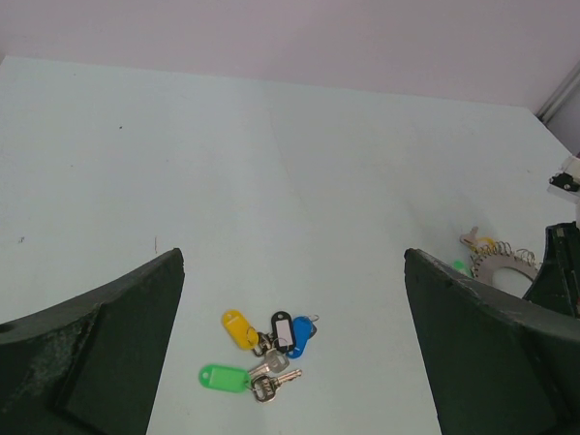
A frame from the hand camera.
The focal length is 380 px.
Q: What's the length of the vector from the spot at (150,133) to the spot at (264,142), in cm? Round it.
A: 17 centimeters.
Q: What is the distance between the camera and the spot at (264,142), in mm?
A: 600 millimeters.
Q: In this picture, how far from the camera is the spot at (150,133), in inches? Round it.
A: 22 inches.
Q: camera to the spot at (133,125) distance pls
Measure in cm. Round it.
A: 56 centimeters.
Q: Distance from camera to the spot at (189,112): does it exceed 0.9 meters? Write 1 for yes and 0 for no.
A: 0
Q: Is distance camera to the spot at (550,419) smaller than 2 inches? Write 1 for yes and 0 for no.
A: 0
